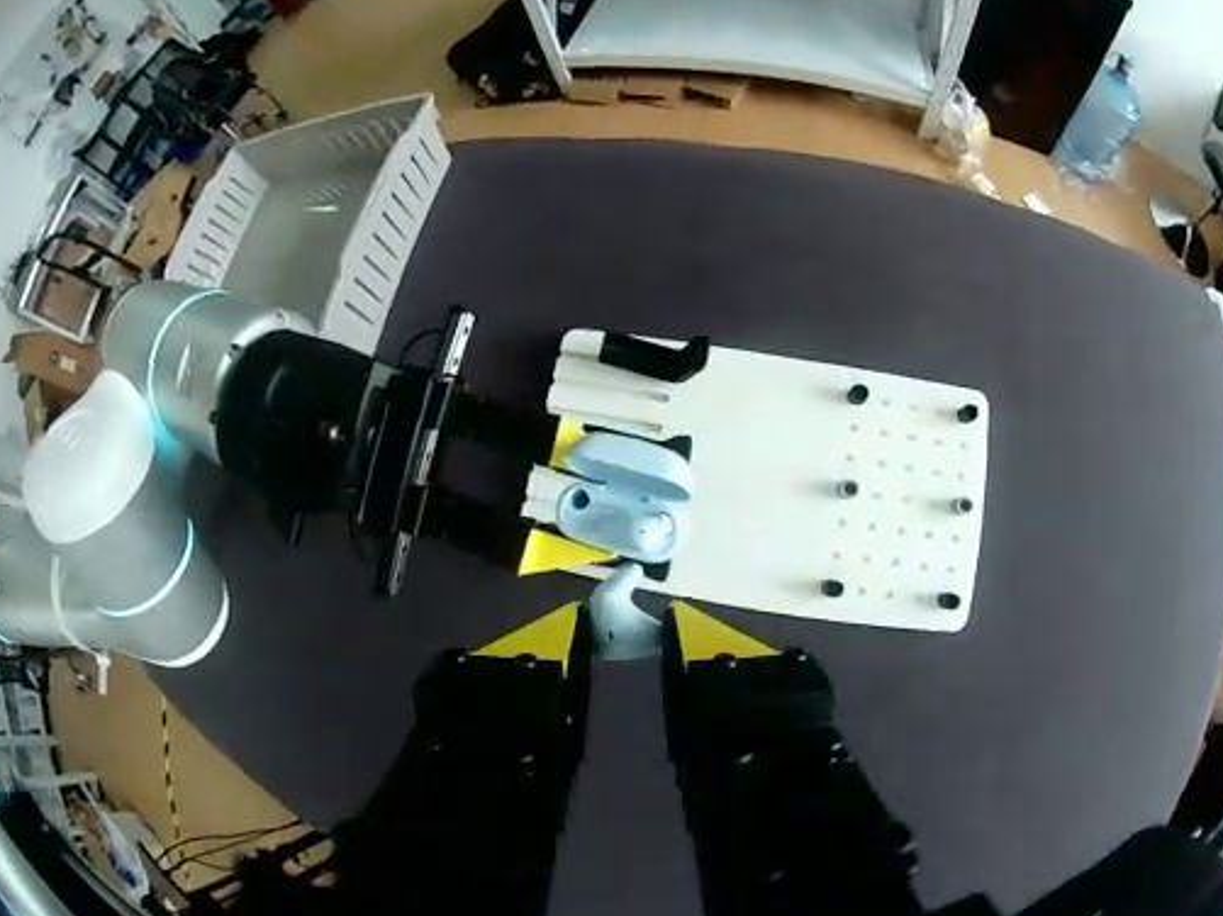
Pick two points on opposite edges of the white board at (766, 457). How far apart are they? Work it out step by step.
Physical size ≈ 15.7 cm
Edge pixels: (746, 606), (781, 358)
Size in pixels = √((781 − 746)² + (606 − 358)²) = 250 px
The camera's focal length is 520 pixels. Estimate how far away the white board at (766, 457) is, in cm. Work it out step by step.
Distance from the camera = focal length × physical size / size in pixels = 520 × 15.7 / 250 = 32.7 cm
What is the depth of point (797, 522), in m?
0.297
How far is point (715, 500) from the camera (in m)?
0.309
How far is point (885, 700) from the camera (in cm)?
26.6
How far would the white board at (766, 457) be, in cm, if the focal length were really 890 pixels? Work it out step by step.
Distance from the camera = focal length × physical size / size in pixels = 890 × 15.7 / 250 = 55.9 cm
